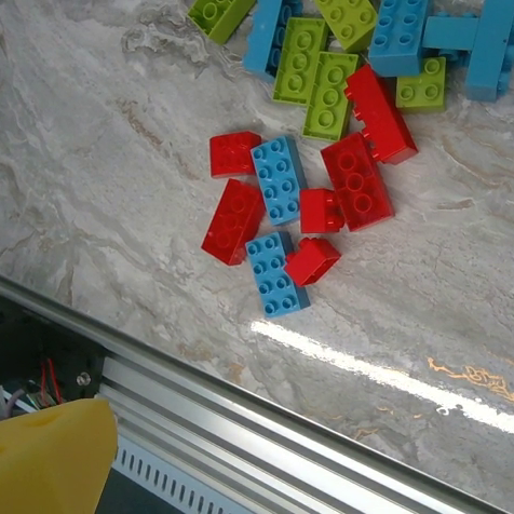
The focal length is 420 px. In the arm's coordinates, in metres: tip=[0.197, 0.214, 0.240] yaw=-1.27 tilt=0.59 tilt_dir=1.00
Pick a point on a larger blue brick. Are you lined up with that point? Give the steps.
Larger blue brick: at (395, 46)
Where the gripper would land: (444, 303)
Offset right in the image ~ -0.022 m
Offset up in the image ~ 0.167 m
Image right, in the arm's axes = (cos(yaw), sin(yaw)) = (cos(-1.27), sin(-1.27)) = (0.296, -0.955)
Image up, in the arm's axes = (-sin(yaw), cos(yaw)) = (0.955, 0.296)
Move = offset right * image right + offset up * image up = -0.022 * (0.296, -0.955) + 0.167 * (0.955, 0.296) = (0.153, 0.070) m
New position = tip + move = (0.197, 0.214) + (0.153, 0.070) = (0.350, 0.284) m
Distance to move = sqrt(0.153**2 + 0.070**2) = 0.168 m
Lined up (within 0.02 m)? 0.168 >= 0.02, so no
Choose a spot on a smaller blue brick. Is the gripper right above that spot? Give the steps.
Smaller blue brick: at (283, 297)
Where the gripper would land: (444, 303)
Offset right in the image ~ -0.118 m
Offset up in the image ~ 0.003 m
Image right, in the arm's axes = (cos(yaw), sin(yaw)) = (cos(-1.27), sin(-1.27)) = (0.296, -0.955)
Image up, in the arm's axes = (-sin(yaw), cos(yaw)) = (0.955, 0.296)
Move = offset right * image right + offset up * image up = -0.118 * (0.296, -0.955) + 0.003 * (0.955, 0.296) = (-0.032, 0.114) m
New position = tip + move = (0.197, 0.214) + (-0.032, 0.114) = (0.165, 0.328) m
Distance to move = sqrt((-0.032)**2 + 0.114**2) = 0.118 m
Lined up (within 0.02 m)? 0.118 >= 0.02, so no
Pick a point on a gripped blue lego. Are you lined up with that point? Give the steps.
Gripped blue lego: at (501, 23)
Where the gripper would land: (444, 303)
Offset right in the image ~ 0.041 m
Offset up in the image ~ 0.173 m
Image right, in the arm's axes = (cos(yaw), sin(yaw)) = (cos(-1.27), sin(-1.27)) = (0.296, -0.955)
Image up, in the arm's axes = (-sin(yaw), cos(yaw)) = (0.955, 0.296)
Move = offset right * image right + offset up * image up = 0.041 * (0.296, -0.955) + 0.173 * (0.955, 0.296) = (0.177, 0.012) m
New position = tip + move = (0.197, 0.214) + (0.177, 0.012) = (0.374, 0.226) m
Distance to move = sqrt(0.177**2 + 0.012**2) = 0.177 m
Lined up (within 0.02 m)? 0.177 >= 0.02, so no
